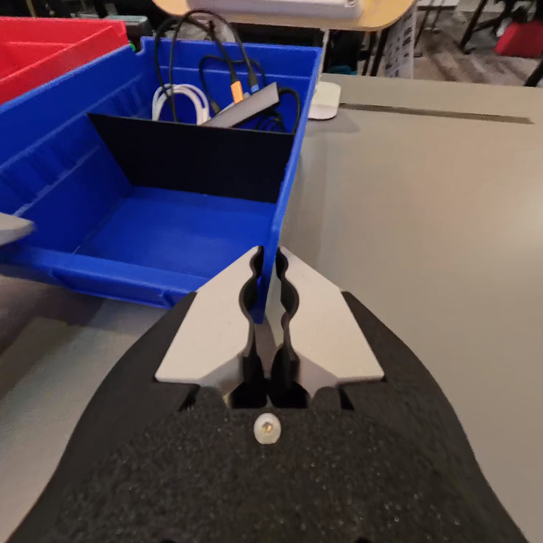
Estimate the distance from the camera to the black divider at column 191, row 158. Answer: Around 22.4 cm.
How far does the camera sit from pixel column 435, row 51? Answer: The camera is 290.4 cm from pixel column 435, row 51.
In terms of distance to the camera, which is greater: pixel column 136, row 244 or pixel column 518, row 374? Answer: Pixel column 136, row 244 is further away.
Measure the black divider at column 191, row 158 to pixel column 435, row 51, straight line. Answer: Looks like 437.0 cm.
Which of the two, pixel column 0, row 45 or pixel column 96, row 331, is further from the camera? Answer: Pixel column 0, row 45 is more distant.
dist pixel column 227, row 122 to pixel column 251, row 243? Answer: Roughly 14.6 cm.
